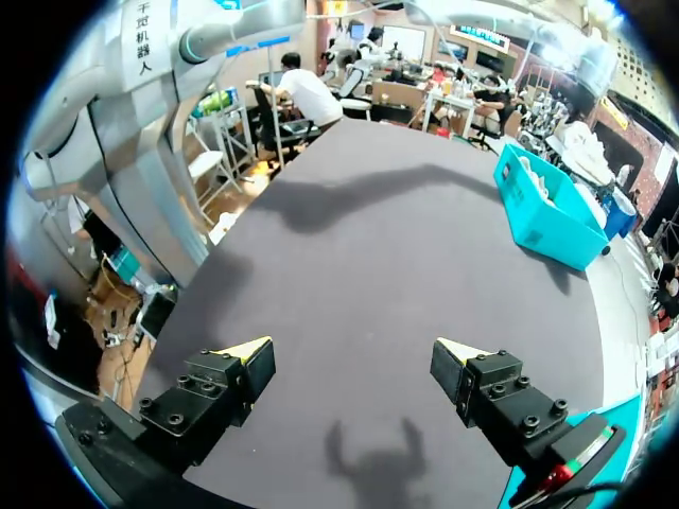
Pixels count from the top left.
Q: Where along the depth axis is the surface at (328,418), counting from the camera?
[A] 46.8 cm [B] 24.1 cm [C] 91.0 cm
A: [B] 24.1 cm
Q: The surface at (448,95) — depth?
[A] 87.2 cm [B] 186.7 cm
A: [B] 186.7 cm
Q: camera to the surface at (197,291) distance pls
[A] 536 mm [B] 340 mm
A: [B] 340 mm
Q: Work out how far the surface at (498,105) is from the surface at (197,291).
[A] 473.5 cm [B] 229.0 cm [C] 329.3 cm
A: [C] 329.3 cm
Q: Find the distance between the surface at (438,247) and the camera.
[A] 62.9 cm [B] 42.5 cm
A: [B] 42.5 cm
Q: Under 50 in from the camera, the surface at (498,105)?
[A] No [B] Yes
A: [A] No
